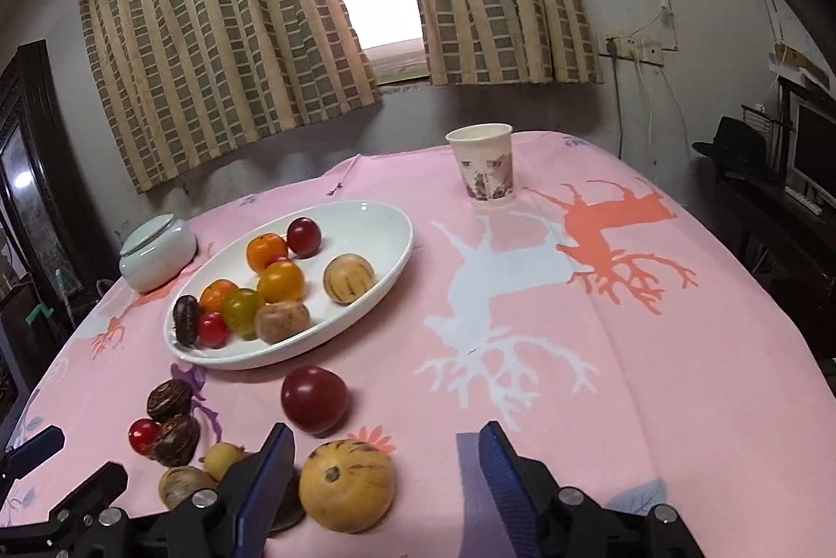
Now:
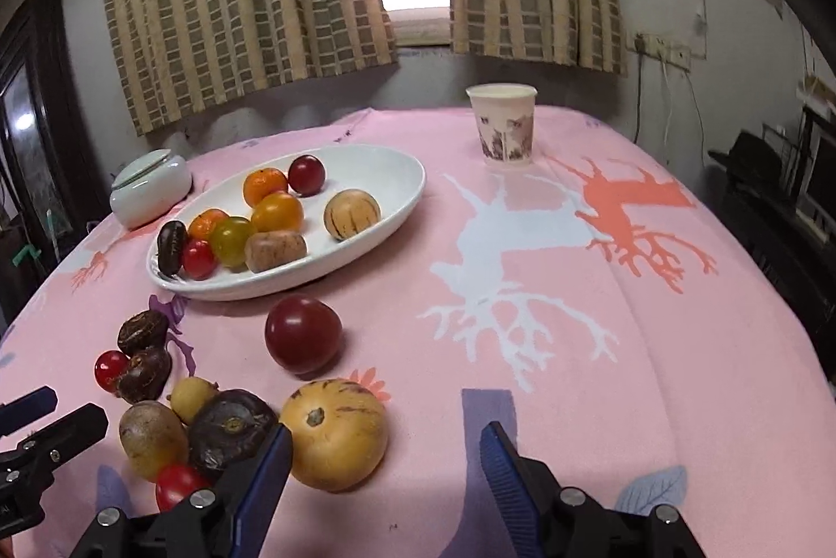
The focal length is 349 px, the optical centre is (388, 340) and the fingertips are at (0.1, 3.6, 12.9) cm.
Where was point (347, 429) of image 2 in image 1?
[359, 483]
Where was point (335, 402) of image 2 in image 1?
[348, 461]
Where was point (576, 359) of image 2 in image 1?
[559, 395]
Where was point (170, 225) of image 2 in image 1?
[183, 300]
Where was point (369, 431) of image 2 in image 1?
[378, 483]
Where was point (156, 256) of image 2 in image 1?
[173, 328]
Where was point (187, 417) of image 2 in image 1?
[219, 477]
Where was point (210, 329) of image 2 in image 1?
[231, 395]
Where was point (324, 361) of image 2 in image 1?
[335, 421]
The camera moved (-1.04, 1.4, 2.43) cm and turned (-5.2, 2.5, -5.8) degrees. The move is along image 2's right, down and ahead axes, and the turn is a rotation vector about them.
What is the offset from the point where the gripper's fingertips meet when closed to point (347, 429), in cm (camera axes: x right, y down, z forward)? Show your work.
In image 1: (359, 483)
Lens distortion: too large to triangulate
Depth ≈ 12.2 cm
Right of the camera = (x − centre x) × depth / focal length = (347 − 388) × 12.2 / 349 = -1.4 cm
Down from the camera = (y − centre y) × depth / focal length = (429 − 340) × 12.2 / 349 = 3.1 cm
From the fingertips = (right, down, depth) − fingertips = (-1.4, 3.1, 12.2) − (0.1, 3.6, 12.9) = (-1.5, -0.5, -0.7) cm
Between the fingers? yes
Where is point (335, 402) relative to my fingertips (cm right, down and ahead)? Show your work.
In image 1: (348, 461)
Lens distortion: too large to triangulate
Depth ≈ 13.0 cm
Right of the camera = (x − centre x) × depth / focal length = (335 − 388) × 13.0 / 349 = -2.0 cm
Down from the camera = (y − centre y) × depth / focal length = (402 − 340) × 13.0 / 349 = 2.3 cm
From the fingertips = (right, down, depth) − fingertips = (-2.0, 2.3, 13.0) − (0.1, 3.6, 12.9) = (-2.1, -1.3, 0.1) cm
Between the fingers? maybe
